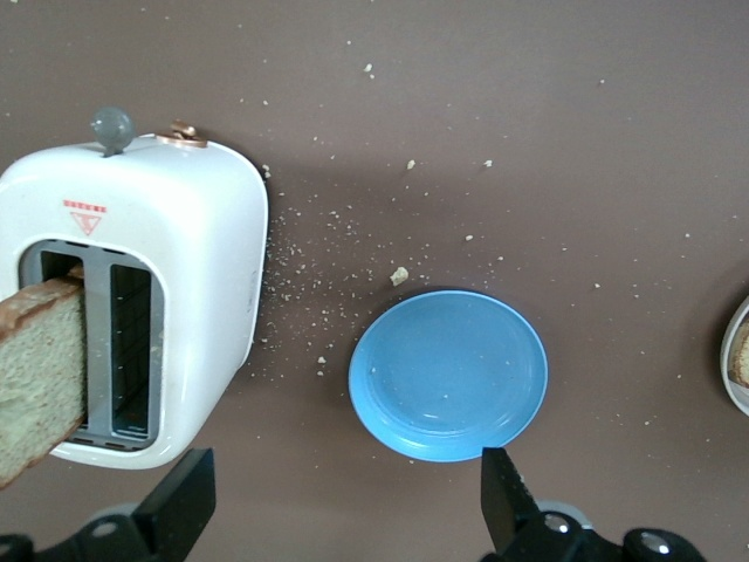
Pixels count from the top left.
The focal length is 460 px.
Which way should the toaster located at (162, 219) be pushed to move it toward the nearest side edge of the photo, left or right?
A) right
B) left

B)

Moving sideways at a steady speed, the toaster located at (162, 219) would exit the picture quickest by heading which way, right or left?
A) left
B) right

A)

